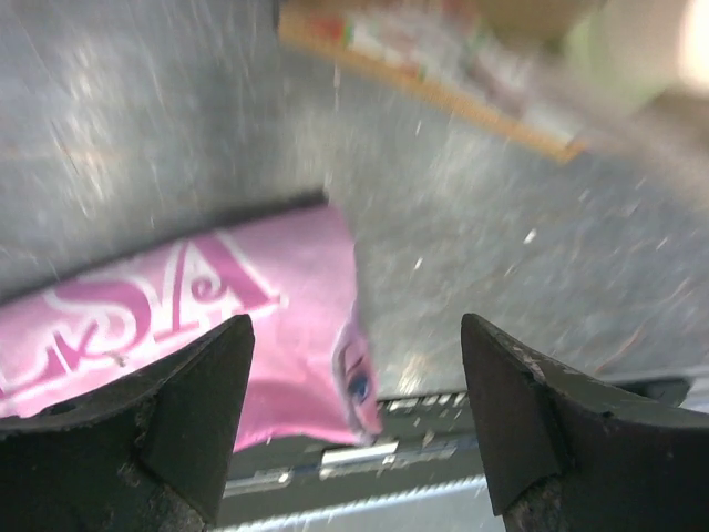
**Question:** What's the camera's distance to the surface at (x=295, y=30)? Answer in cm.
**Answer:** Approximately 22 cm

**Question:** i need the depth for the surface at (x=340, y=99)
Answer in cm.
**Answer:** Approximately 25 cm

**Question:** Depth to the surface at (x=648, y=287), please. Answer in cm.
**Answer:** Approximately 42 cm

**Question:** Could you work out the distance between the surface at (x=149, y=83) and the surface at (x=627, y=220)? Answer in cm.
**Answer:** Approximately 38 cm

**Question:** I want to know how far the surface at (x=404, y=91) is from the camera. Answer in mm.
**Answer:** Approximately 261 mm

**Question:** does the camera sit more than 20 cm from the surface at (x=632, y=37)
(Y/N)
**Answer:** N

